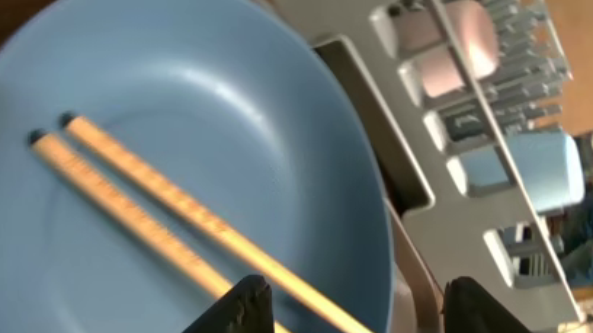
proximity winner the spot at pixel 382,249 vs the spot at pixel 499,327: The spot at pixel 499,327.
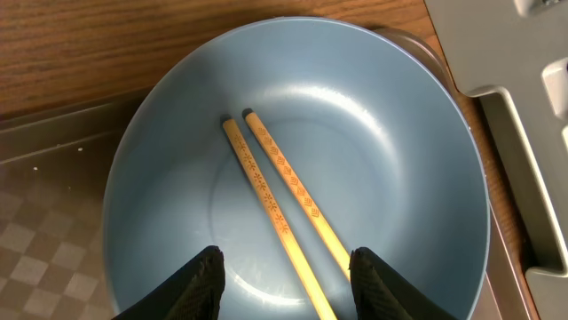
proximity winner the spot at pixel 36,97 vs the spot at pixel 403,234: The spot at pixel 36,97.
